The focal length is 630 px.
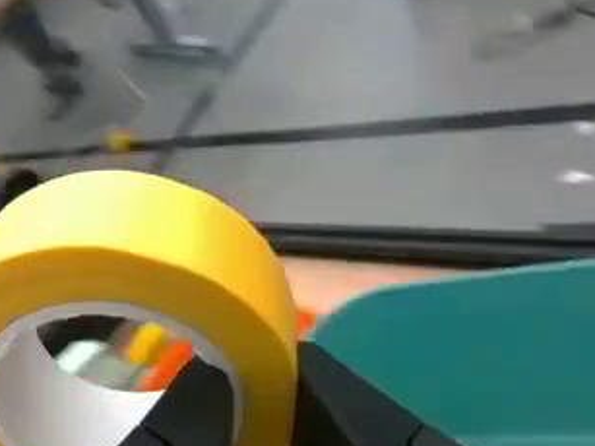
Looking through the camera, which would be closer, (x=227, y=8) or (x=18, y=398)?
(x=18, y=398)

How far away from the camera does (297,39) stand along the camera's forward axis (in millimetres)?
2715

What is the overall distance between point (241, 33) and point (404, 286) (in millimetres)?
2868

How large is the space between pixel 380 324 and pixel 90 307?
0.772 feet

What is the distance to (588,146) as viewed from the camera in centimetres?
167.7

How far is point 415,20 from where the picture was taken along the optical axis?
2.414 m

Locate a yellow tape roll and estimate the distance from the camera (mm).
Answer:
[95, 307], 82 mm

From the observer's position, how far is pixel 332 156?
207.7cm

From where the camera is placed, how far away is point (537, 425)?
0.331 meters

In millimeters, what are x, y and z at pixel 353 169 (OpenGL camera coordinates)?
(161, 160, -1989)

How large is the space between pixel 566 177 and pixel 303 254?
1.289 m

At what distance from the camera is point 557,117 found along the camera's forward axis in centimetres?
179.1

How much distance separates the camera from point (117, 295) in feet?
0.267

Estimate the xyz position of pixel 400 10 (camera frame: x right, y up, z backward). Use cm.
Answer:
(37.1, 79.9, -251.7)

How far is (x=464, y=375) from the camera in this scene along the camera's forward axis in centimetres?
31.7

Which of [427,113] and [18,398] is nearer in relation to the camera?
[18,398]

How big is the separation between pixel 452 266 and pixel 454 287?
15.7 centimetres

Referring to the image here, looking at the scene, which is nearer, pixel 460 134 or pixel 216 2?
pixel 460 134
